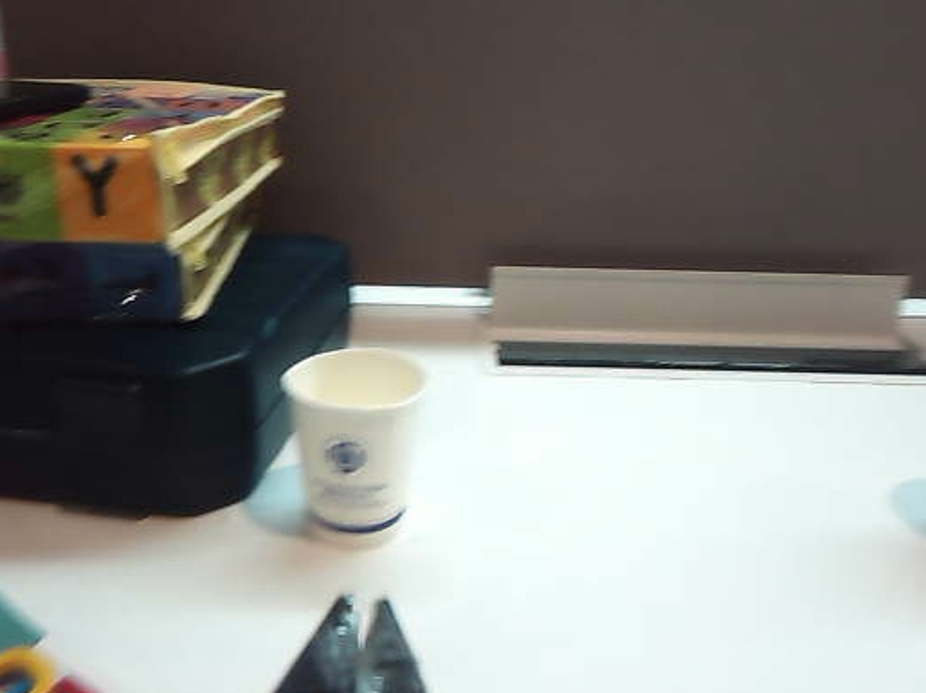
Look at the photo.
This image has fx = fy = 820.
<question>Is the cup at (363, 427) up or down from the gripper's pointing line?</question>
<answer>down</answer>
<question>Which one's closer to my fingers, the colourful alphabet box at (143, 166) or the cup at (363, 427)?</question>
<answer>cup</answer>
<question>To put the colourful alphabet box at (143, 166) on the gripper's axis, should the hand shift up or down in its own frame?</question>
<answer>down</answer>
